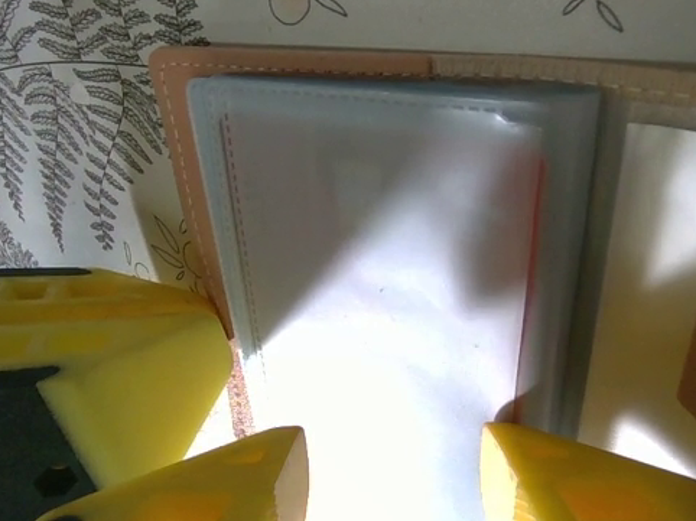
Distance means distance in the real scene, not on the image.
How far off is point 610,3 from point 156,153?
0.099 metres

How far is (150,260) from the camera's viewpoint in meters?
0.150

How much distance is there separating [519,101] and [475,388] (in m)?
0.047

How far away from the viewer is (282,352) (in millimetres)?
113

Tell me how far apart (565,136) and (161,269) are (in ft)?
0.366

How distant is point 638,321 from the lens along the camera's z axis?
0.266ft

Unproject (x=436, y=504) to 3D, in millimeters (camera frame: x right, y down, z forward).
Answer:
(18, 48, 111)

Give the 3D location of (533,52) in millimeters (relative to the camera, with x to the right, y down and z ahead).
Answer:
(26, -29, 77)

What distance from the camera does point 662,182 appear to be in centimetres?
7.2

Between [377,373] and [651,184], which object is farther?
[377,373]

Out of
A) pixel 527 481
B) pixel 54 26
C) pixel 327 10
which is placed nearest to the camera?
pixel 527 481

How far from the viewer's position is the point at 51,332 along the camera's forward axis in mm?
111

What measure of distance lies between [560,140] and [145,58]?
9.1cm

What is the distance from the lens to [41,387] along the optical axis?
9.4 cm

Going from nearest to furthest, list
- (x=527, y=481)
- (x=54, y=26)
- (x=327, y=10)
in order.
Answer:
(x=527, y=481)
(x=327, y=10)
(x=54, y=26)

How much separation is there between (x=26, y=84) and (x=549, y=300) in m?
0.139

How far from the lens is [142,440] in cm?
10.7

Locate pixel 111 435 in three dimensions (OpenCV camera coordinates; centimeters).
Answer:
(-4.1, 3.0, 10.1)

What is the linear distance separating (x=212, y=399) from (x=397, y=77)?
79 mm

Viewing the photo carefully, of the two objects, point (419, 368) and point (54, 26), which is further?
point (54, 26)

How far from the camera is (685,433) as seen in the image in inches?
3.29

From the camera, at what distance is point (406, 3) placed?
8.4cm
